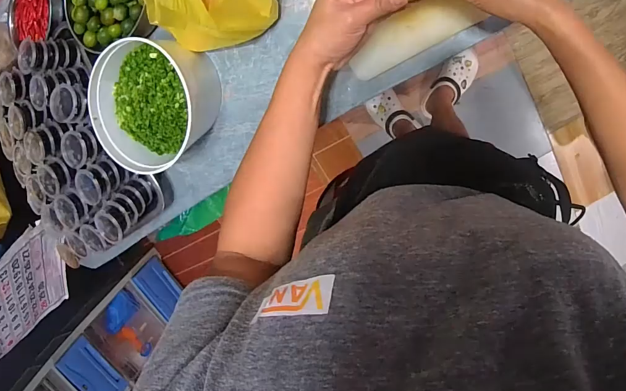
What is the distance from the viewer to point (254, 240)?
0.343 m

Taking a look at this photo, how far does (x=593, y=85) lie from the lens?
0.225 metres

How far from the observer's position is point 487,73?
3.552ft

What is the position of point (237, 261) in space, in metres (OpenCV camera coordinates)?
(-0.068, 0.060, 0.333)

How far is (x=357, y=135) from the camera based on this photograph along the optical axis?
1281 mm

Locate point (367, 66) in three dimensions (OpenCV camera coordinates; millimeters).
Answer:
(61, -149, 419)

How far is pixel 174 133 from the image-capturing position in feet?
1.511

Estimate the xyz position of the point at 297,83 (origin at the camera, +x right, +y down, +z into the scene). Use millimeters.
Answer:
(-16, -100, 333)

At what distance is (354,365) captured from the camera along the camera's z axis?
17.1 cm

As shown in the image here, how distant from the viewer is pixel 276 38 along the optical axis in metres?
0.448

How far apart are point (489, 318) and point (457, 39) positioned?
33.8cm

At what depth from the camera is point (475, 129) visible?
1.217 m

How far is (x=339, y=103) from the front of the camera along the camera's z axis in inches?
18.26
